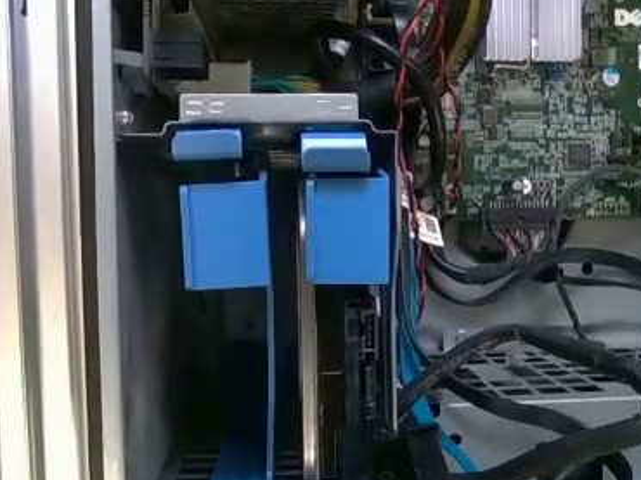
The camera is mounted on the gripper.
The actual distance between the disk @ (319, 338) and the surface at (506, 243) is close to 159 millimetres.
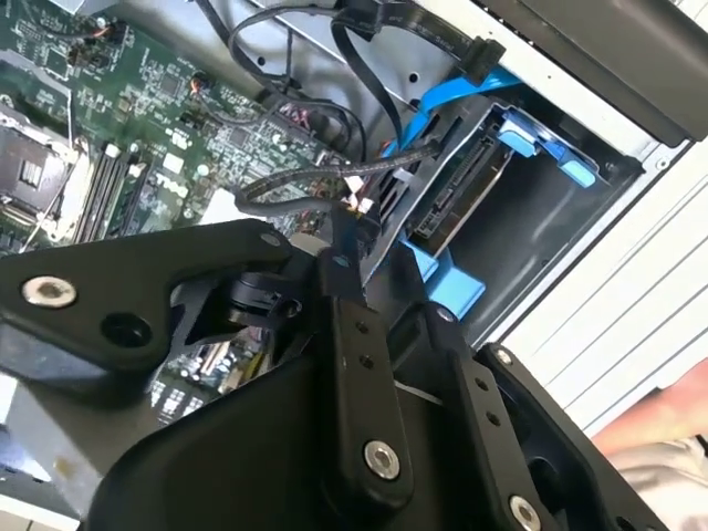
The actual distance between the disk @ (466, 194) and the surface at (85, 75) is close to 291 millimetres.
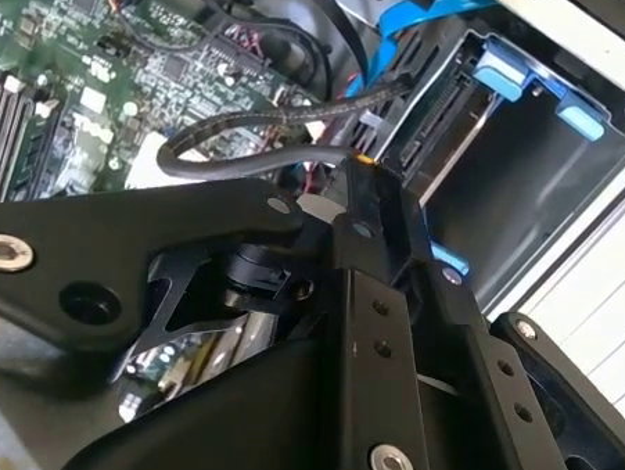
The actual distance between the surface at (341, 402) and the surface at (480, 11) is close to 143 millimetres.
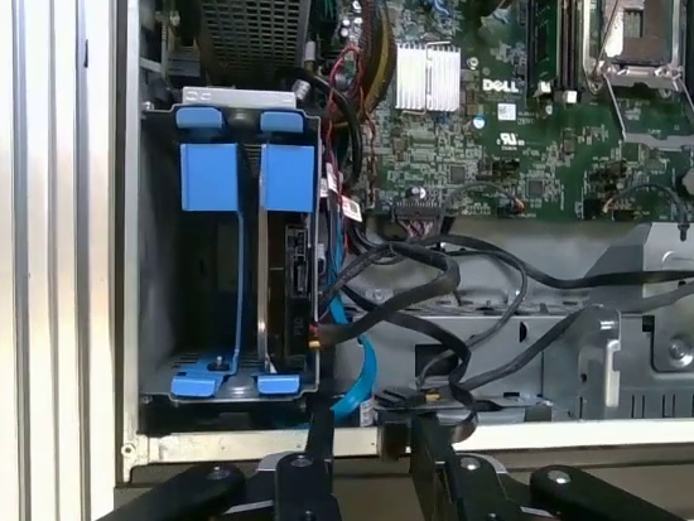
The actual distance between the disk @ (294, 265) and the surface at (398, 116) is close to 183 millimetres.
